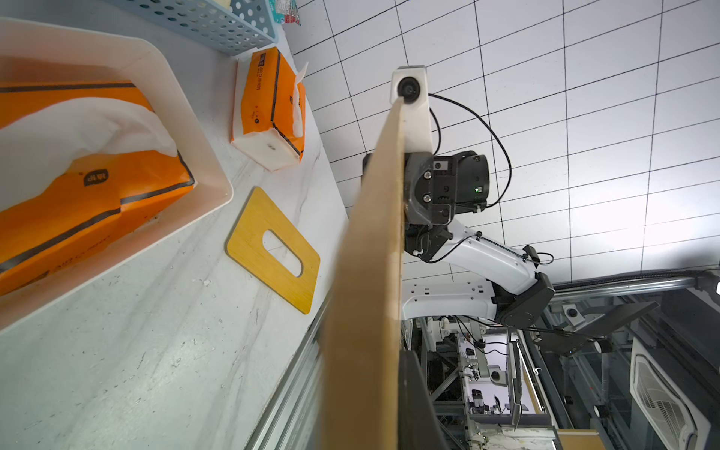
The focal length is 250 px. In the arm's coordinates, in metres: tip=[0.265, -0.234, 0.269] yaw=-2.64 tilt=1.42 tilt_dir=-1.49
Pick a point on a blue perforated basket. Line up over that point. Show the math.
Blue perforated basket: at (231, 32)
Where the gripper would land: (12, 401)
Gap right in the image: about -0.056 m (measured parallel to the ground, though from here the point appears right of the landing spot)
Gap up in the image: about 0.389 m
Image right, in the arm's axes = (cos(yaw), sin(yaw)) = (cos(-2.64), sin(-2.64)) = (-0.877, -0.481)
Image up, in the arm's axes = (-sin(yaw), cos(yaw)) = (0.481, -0.877)
Move = gap right * image right + gap up * image up = -0.056 * (-0.877, -0.481) + 0.389 * (0.481, -0.877) = (0.236, -0.314) m
New position = tip + move = (0.265, -0.234) + (0.236, -0.314) = (0.501, -0.548) m
Distance to move = sqrt(0.236^2 + (-0.314)^2) = 0.393 m
Already lined up (within 0.02 m)? 0.393 >= 0.02, so no
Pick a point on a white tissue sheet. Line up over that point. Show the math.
White tissue sheet: at (81, 127)
Where the gripper would land: (12, 401)
Gap right in the image: about -0.081 m (measured parallel to the ground, though from here the point appears right of the landing spot)
Gap up in the image: about 0.118 m
Image right, in the arm's axes = (cos(yaw), sin(yaw)) = (cos(-2.64), sin(-2.64)) = (-0.877, -0.481)
Image up, in the arm's axes = (-sin(yaw), cos(yaw)) = (0.481, -0.877)
Move = gap right * image right + gap up * image up = -0.081 * (-0.877, -0.481) + 0.118 * (0.481, -0.877) = (0.128, -0.065) m
New position = tip + move = (0.265, -0.234) + (0.128, -0.065) = (0.393, -0.299) m
Distance to move = sqrt(0.128^2 + (-0.065)^2) = 0.144 m
Already lined up (within 0.02 m)? 0.144 >= 0.02, so no
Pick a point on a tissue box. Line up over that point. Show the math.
Tissue box: at (268, 99)
Where the gripper would land: (12, 401)
Gap right in the image: about 0.023 m
Gap up in the image: about 0.359 m
Image right, in the arm's axes = (cos(yaw), sin(yaw)) = (cos(-2.64), sin(-2.64)) = (-0.877, -0.481)
Image up, in the arm's axes = (-sin(yaw), cos(yaw)) = (0.481, -0.877)
Move = gap right * image right + gap up * image up = 0.023 * (-0.877, -0.481) + 0.359 * (0.481, -0.877) = (0.153, -0.326) m
New position = tip + move = (0.265, -0.234) + (0.153, -0.326) = (0.418, -0.560) m
Distance to move = sqrt(0.153^2 + (-0.326)^2) = 0.360 m
Already lined up (within 0.02 m)? 0.360 >= 0.02, so no
